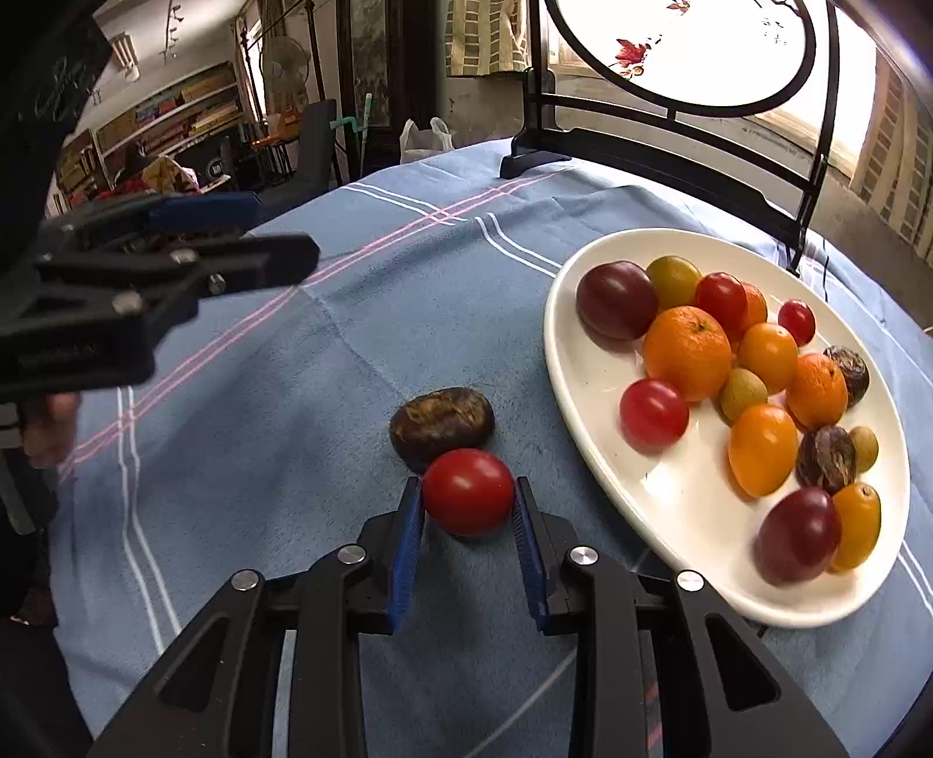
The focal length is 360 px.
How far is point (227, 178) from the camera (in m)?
2.448
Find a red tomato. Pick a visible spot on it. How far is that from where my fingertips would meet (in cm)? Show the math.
Where the fingertips would meet: at (471, 496), depth ≈ 12.9 cm
Red tomato: at (467, 493), depth ≈ 10.6 cm
Ahead = object depth − fingertip depth = 10.6 − 12.9 = -2.3 cm
Right of the fingertips ≈ -0.1 cm
Down from the fingertips ≈ -0.7 cm
Distance = √(ahead² + right² + down²) = √((-2.3)² + (-0.1)² + (-0.7)²) = 2.4 cm
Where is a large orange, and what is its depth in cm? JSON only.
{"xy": [688, 354], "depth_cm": 13.1}
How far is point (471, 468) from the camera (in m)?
0.110
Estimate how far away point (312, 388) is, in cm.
17.6
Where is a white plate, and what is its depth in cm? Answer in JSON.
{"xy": [678, 498], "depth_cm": 12.5}
